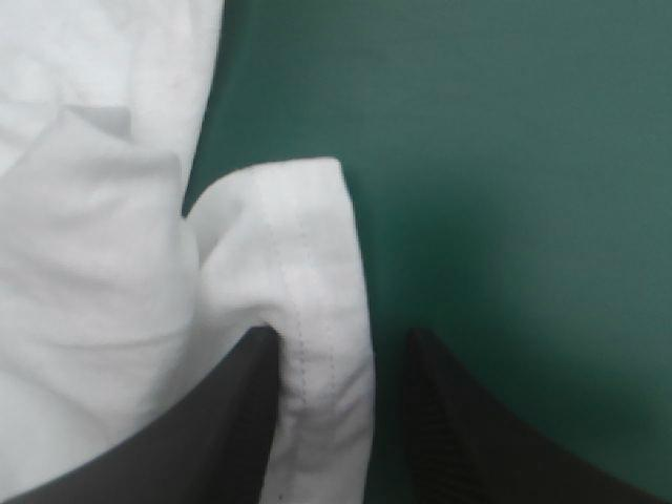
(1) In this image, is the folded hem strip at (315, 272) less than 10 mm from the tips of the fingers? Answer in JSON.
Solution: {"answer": false}
